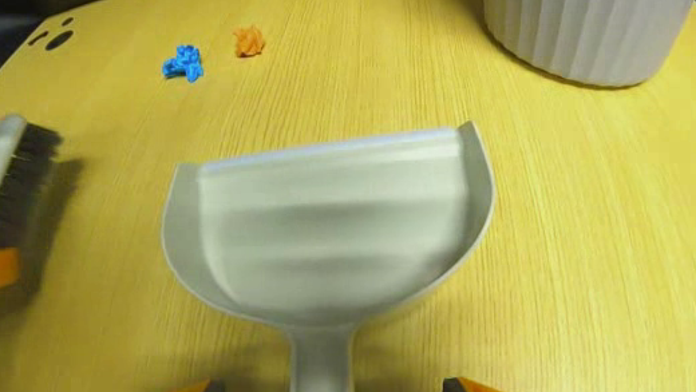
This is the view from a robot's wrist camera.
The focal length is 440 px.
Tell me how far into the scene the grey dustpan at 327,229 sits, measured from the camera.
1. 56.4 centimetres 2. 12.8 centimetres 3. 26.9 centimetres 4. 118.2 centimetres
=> 3
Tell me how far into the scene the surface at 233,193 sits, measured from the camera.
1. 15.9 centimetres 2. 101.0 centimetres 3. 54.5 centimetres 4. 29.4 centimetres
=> 4
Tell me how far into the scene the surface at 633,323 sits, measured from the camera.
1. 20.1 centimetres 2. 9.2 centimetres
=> 1
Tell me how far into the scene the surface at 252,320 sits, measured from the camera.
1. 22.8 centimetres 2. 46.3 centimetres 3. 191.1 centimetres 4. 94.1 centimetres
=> 1
